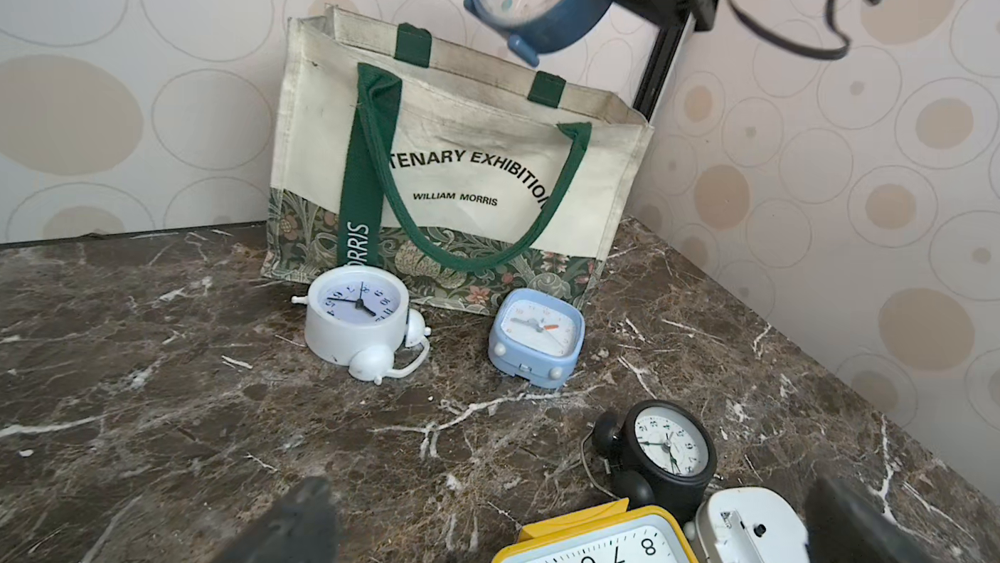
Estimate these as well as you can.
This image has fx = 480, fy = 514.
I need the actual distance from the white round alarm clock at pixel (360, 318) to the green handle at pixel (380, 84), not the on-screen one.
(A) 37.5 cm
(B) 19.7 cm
(B) 19.7 cm

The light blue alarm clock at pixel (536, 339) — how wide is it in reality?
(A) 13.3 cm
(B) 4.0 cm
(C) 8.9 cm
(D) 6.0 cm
(C) 8.9 cm

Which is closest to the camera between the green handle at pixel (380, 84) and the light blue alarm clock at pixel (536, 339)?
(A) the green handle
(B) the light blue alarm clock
(A) the green handle

